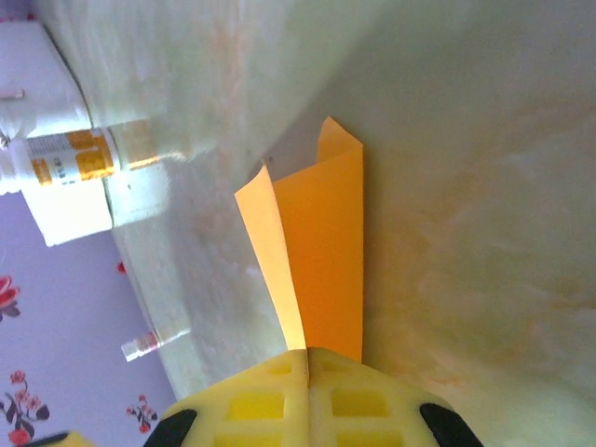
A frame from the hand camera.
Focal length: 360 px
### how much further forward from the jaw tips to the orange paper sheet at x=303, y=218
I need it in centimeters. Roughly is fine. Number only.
2

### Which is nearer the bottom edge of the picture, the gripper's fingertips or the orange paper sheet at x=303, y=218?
the gripper's fingertips

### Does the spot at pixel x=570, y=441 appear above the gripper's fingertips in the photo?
no

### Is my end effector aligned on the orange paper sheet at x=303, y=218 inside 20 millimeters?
no

